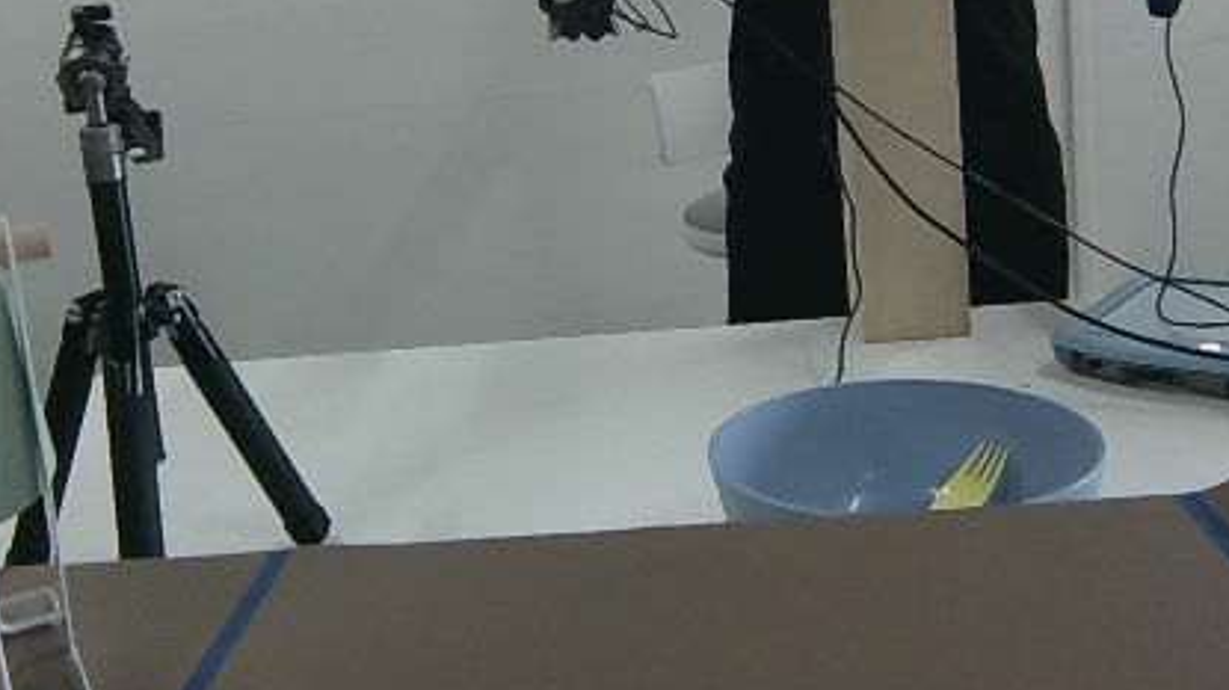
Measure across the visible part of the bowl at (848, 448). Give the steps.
Physical size ~ 19.4 cm
Edge pixels: (712, 458), (1096, 431)
Size in the image = sqrt((1096 - 712)**2 + (458 - 431)**2) = 385 px
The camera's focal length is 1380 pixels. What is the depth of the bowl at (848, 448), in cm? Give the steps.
Distance = focal length * physical size / size in the image = 1380 * 19.4 / 385 = 69.5 cm
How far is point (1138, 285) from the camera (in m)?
1.171
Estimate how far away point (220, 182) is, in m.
2.463
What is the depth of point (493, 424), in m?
1.066
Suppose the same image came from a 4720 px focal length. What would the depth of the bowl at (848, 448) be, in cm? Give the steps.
Distance = focal length * physical size / size in the image = 4720 * 19.4 / 385 = 237.8 cm
